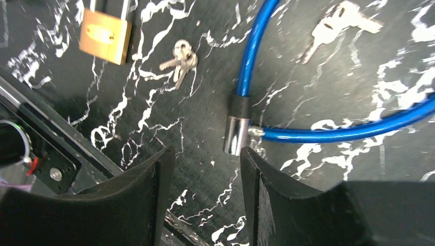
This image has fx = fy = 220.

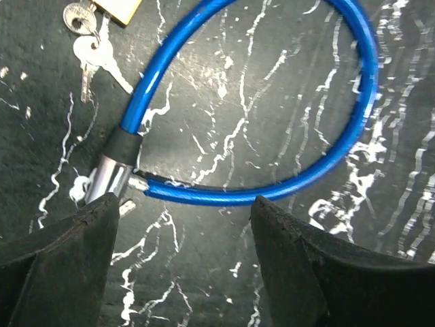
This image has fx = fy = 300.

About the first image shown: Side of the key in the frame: right.
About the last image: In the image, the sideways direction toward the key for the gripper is left.
